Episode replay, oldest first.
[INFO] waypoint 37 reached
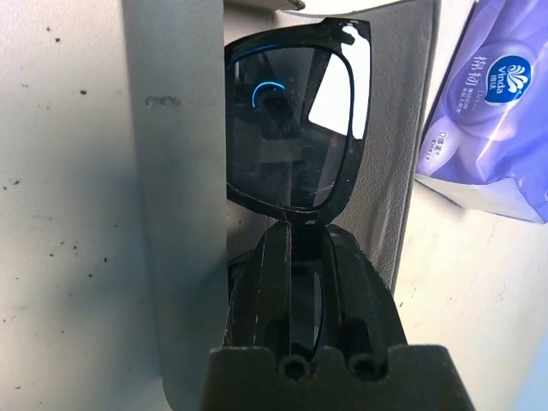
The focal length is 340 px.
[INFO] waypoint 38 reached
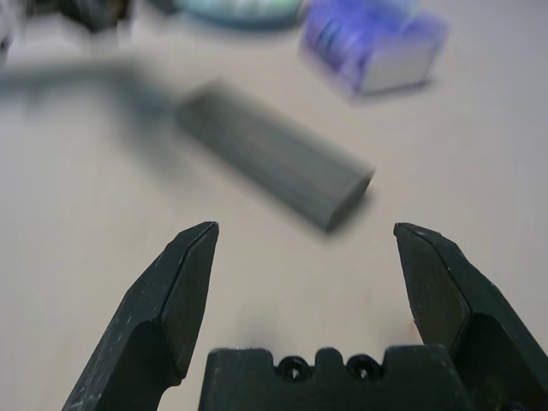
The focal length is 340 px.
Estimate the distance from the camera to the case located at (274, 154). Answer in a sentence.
From the viewpoint of this photo, the case located at (274, 154) is 22.9 cm away.

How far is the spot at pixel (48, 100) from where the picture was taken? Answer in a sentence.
The spot at pixel (48, 100) has a depth from the camera of 27.7 cm.

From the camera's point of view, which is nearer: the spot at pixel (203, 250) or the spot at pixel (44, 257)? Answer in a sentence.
Looking at the spot at pixel (203, 250) and the spot at pixel (44, 257), the camera sits closer to the spot at pixel (203, 250).

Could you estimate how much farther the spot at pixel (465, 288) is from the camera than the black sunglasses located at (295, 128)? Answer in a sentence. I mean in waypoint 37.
Relative to the camera, the spot at pixel (465, 288) is deeper than the black sunglasses located at (295, 128) by 24.4 cm.

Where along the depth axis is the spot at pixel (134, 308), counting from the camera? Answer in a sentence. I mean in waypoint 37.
Seen from the camera, the spot at pixel (134, 308) lies at a depth of 12.7 cm.

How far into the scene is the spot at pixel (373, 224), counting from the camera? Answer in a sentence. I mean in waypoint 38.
The estimated depth of the spot at pixel (373, 224) from the camera is 23.3 cm.

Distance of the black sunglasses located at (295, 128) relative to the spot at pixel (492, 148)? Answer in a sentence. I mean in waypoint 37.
The estimated distance from the black sunglasses located at (295, 128) to the spot at pixel (492, 148) is 13.4 cm.

